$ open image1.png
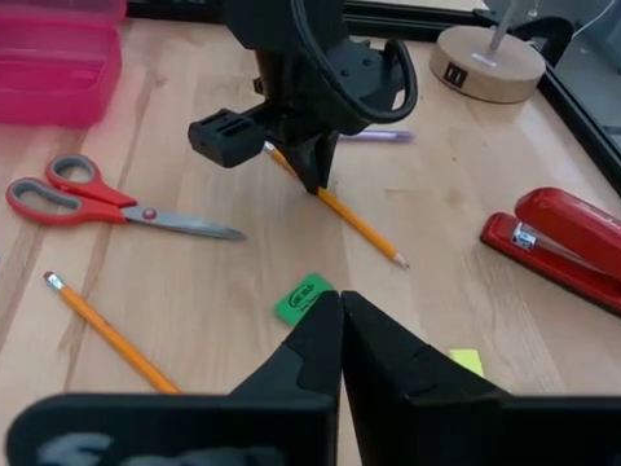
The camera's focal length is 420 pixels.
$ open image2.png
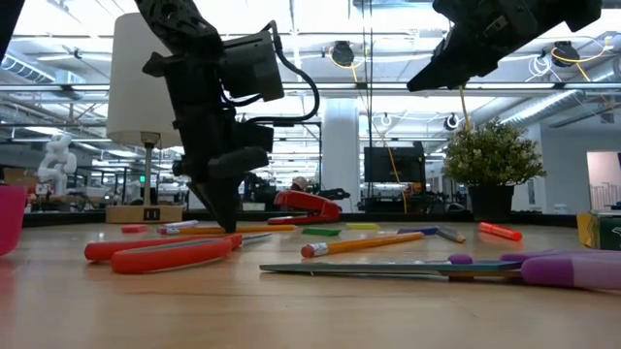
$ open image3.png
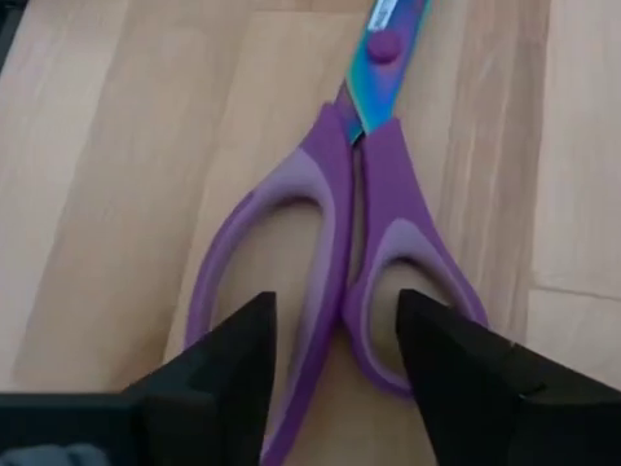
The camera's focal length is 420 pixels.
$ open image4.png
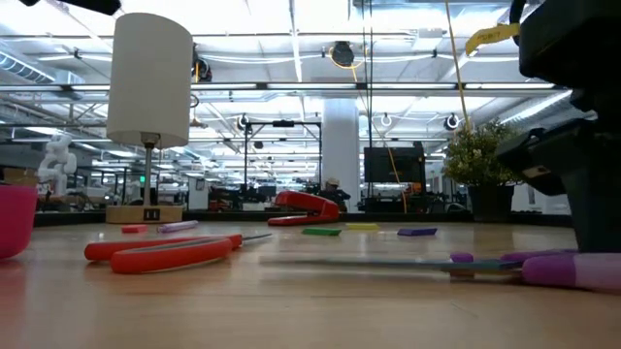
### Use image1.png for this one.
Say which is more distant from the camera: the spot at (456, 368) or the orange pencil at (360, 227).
the orange pencil at (360, 227)

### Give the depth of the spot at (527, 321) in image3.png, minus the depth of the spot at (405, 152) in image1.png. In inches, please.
-13.1 inches

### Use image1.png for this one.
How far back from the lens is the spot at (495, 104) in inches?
about 20.6 inches

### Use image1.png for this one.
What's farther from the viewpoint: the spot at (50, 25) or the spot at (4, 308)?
the spot at (50, 25)

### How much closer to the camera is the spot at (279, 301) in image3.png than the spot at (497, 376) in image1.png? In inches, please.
7.0 inches

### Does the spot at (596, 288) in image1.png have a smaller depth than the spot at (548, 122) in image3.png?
no

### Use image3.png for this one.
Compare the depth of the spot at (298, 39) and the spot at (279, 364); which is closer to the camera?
the spot at (279, 364)

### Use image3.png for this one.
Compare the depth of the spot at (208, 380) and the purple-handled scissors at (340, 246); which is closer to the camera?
the spot at (208, 380)

